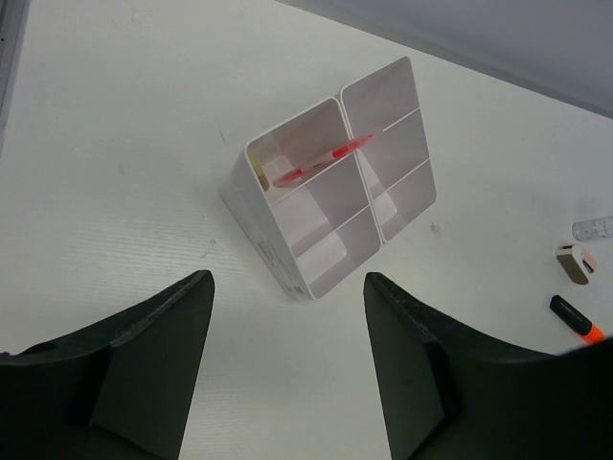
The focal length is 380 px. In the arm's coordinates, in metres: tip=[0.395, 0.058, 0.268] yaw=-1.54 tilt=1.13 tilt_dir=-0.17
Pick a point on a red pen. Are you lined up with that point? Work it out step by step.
Red pen: pixel (324, 160)
Where the gripper would land if it went straight down: (201, 299)
Error right in the picture ≈ 0.092 m
Error up in the picture ≈ 0.127 m
Picture right, in the arm's axes = (cos(yaw), sin(yaw)) = (cos(-1.54), sin(-1.54)) = (0.031, -1.000)
Picture up, in the arm's axes = (-sin(yaw), cos(yaw)) = (1.000, 0.031)
Move = error right × picture right + error up × picture up = 0.092 × (0.031, -1.000) + 0.127 × (1.000, 0.031) = (0.130, -0.088) m
New position = tip + move = (0.395, 0.058) + (0.130, -0.088) = (0.525, -0.030) m
Distance to move = √(0.130² + (-0.088)²) = 0.157 m
Lined up (within 0.02 m)? 0.157 ≥ 0.02, so no
